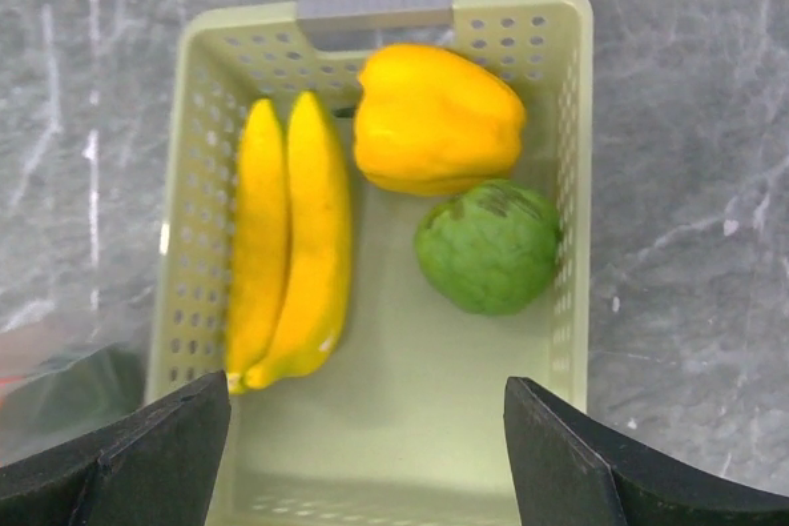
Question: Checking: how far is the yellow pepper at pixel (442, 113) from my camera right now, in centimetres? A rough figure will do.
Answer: 29

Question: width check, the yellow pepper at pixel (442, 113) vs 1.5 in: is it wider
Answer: yes

